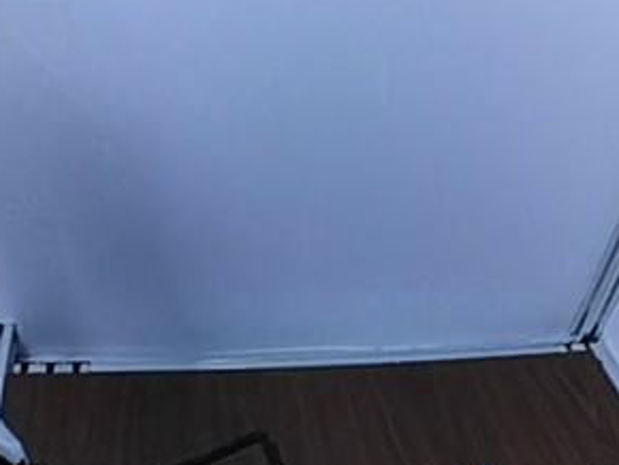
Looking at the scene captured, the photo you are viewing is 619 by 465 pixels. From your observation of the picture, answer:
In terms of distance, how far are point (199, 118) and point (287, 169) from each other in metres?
0.10

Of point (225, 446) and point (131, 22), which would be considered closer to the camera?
point (131, 22)

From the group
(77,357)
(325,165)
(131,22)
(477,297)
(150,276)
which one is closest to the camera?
(131,22)

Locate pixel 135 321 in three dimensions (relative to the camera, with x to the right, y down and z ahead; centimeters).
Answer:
(-19.6, 9.6, 79.5)

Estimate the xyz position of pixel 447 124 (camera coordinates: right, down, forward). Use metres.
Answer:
(0.135, -0.108, 0.707)

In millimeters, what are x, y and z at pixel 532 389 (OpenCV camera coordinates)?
(257, 184, 802)

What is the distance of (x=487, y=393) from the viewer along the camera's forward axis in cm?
79.0

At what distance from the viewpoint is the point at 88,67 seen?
0.61 meters

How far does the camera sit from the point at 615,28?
0.66 m

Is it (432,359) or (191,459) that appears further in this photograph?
(432,359)

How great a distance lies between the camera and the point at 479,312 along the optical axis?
88.0 centimetres

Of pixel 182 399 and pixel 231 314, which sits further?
pixel 231 314

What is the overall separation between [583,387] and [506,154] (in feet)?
1.00

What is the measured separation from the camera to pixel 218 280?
0.78m

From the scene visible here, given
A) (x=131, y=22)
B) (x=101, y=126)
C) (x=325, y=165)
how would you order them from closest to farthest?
1. (x=131, y=22)
2. (x=101, y=126)
3. (x=325, y=165)

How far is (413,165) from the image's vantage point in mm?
732

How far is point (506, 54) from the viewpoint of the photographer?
668 millimetres

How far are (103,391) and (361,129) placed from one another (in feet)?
1.23

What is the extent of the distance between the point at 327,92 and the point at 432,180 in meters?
0.16

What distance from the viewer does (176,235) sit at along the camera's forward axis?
736 millimetres

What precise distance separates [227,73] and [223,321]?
298 millimetres

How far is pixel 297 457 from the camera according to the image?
688 millimetres

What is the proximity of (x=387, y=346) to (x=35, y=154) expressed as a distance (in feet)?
1.56
